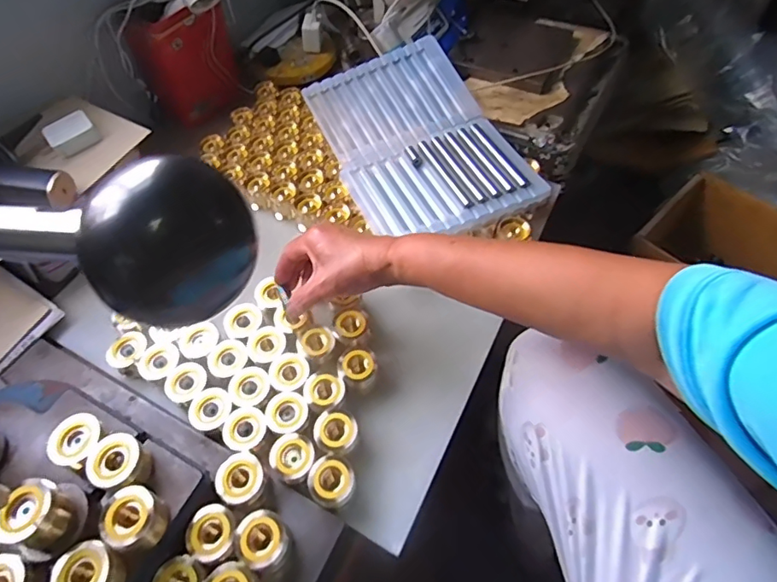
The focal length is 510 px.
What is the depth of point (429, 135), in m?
0.678
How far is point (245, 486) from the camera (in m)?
0.437
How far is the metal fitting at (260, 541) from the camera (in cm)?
42.9
